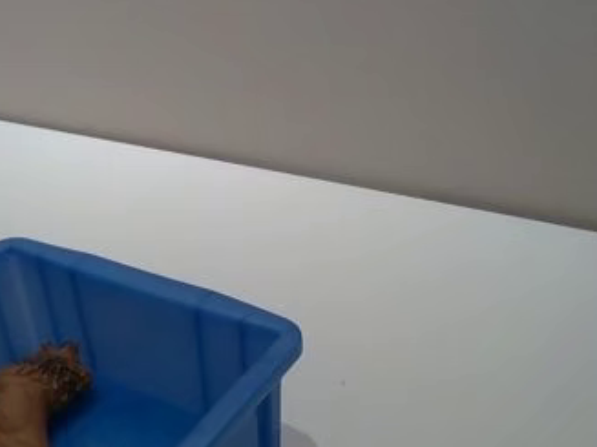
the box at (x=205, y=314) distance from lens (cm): 31.7
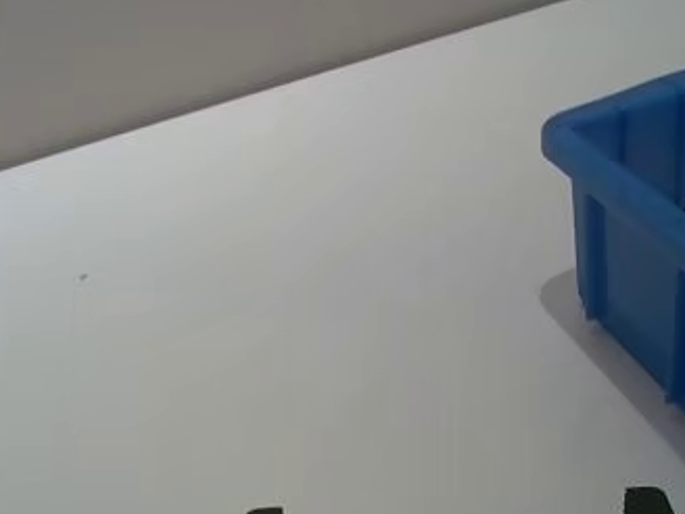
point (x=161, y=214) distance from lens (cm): 38.5
